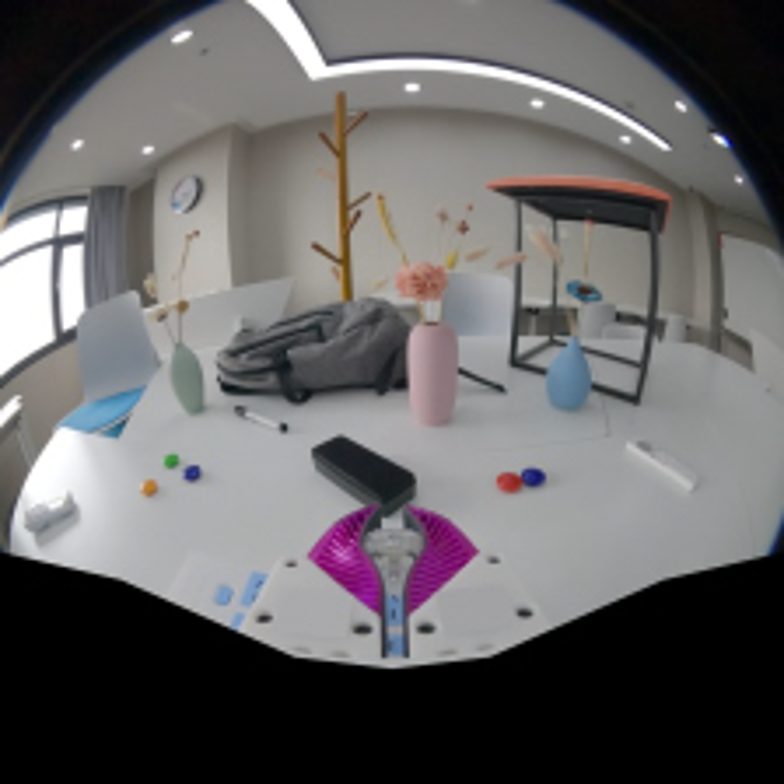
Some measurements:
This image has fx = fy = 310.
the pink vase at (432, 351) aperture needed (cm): 7.5
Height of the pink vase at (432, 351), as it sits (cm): 14.9
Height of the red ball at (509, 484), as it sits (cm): 1.5
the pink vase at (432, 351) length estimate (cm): 15.8
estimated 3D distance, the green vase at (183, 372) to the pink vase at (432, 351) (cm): 47.4
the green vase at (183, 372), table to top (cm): 14.2
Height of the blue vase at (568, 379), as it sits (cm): 11.7
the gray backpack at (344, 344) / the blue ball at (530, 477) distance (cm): 40.5
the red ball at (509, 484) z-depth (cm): 32.3
